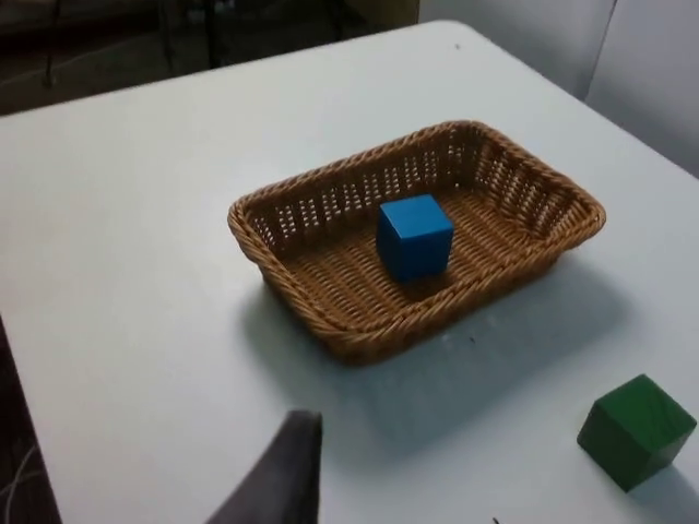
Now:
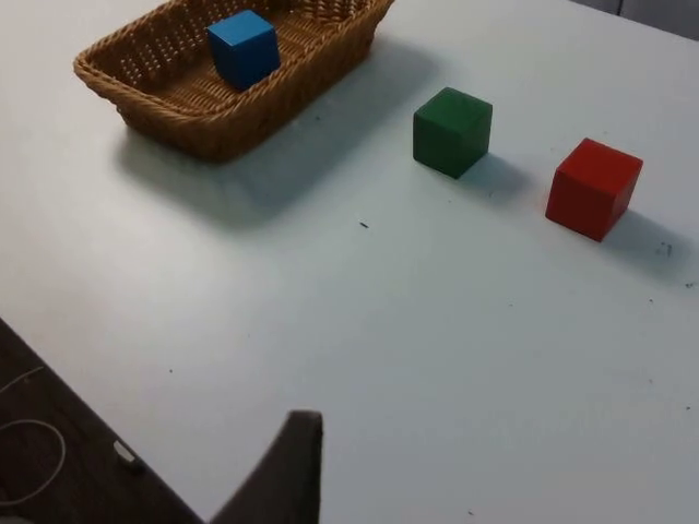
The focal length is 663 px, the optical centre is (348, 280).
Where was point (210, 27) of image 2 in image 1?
[382, 205]
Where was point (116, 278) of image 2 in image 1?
[191, 492]
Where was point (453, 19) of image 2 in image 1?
[657, 252]
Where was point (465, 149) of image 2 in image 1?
[648, 466]
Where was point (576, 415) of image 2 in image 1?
out of view
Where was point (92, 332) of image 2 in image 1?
out of view
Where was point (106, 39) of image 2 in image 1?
[271, 188]
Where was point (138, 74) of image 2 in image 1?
[292, 228]
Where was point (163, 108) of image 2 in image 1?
[306, 305]
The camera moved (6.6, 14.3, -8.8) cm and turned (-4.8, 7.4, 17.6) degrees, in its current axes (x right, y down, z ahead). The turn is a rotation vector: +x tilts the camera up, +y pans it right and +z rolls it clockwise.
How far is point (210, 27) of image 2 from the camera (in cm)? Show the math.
Same point in image 1: (382, 205)
Lens distortion: small
Without the rotation = (382, 205) rotated by (4.8, -7.4, -17.6) degrees = (264, 155)
Disparity in y = 155 - 27 = 128 px
Pixels from centre = 155 - 280 = -125 px
Depth = (focal length * move down - pixels from centre * move ahead) / disparity = (663 * 14.3 - (-125) * (-8.8)) / 128 = (9480.9 - 1100) / 128 = 8380.9 / 128 = 65.5 cm
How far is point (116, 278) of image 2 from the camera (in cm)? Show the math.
Same point in image 1: (191, 492)
Lens distortion: small
Without the rotation = (191, 492) rotated by (4.8, -7.4, -17.6) degrees = (169, 489)
Disparity in y = 489 - 278 = 211 px
Pixels from centre = 489 - 280 = 209 px
Depth = (focal length * move down - pixels from centre * move ahead) / disparity = (663 * 14.3 - 209 * (-8.8)) / 211 = (9480.9 - (-1839.2)) / 211 = 11320.1 / 211 = 53.6 cm
